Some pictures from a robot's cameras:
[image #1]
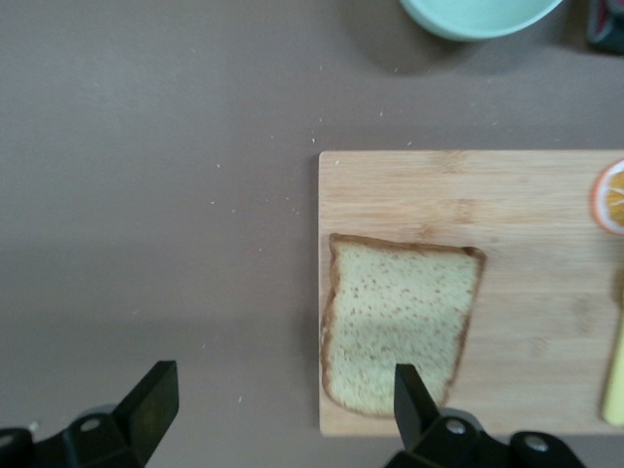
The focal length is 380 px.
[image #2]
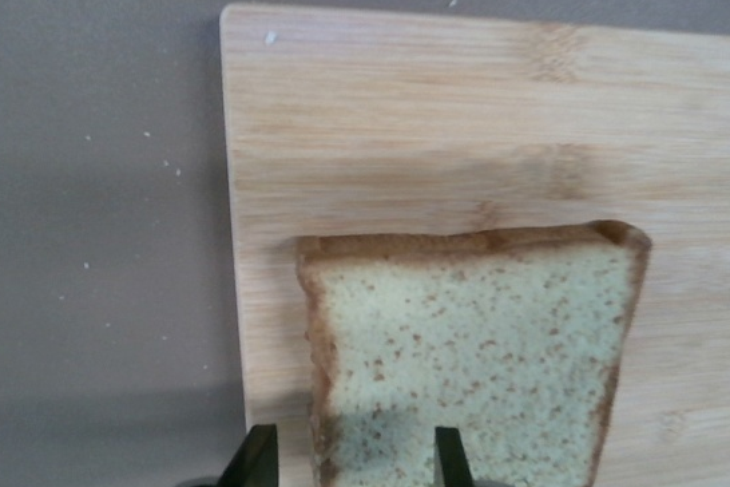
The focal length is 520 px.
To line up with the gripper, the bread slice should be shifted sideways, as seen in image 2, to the left.
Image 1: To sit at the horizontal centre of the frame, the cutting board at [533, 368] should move left.
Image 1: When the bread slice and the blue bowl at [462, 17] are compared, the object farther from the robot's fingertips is the blue bowl.
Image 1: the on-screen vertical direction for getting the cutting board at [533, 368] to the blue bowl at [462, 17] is up
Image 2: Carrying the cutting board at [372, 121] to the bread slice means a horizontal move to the right in the frame.
